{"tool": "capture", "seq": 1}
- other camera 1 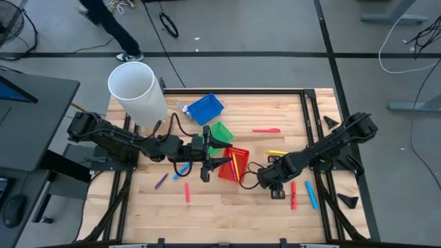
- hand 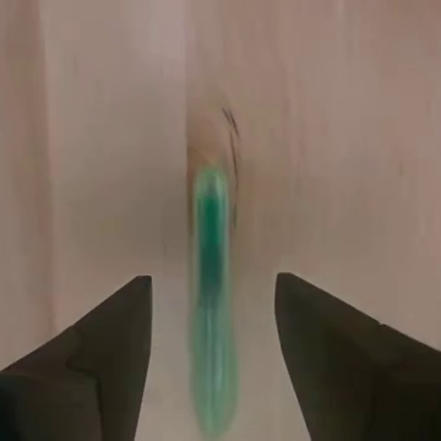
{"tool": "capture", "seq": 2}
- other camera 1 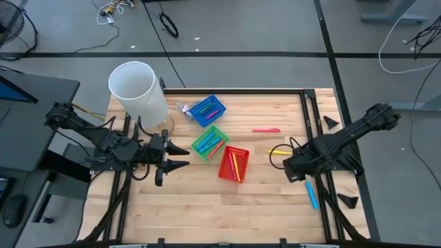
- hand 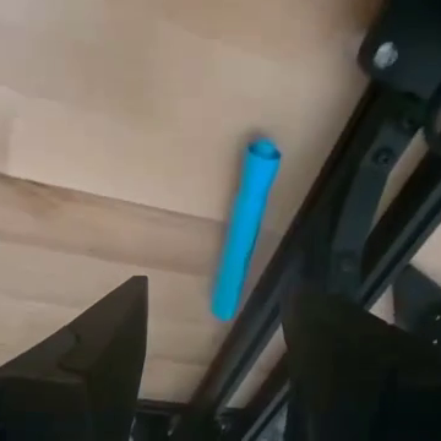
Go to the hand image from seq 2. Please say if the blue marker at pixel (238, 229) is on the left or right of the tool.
right
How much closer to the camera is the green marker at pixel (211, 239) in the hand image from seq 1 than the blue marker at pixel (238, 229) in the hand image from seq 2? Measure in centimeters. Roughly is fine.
10
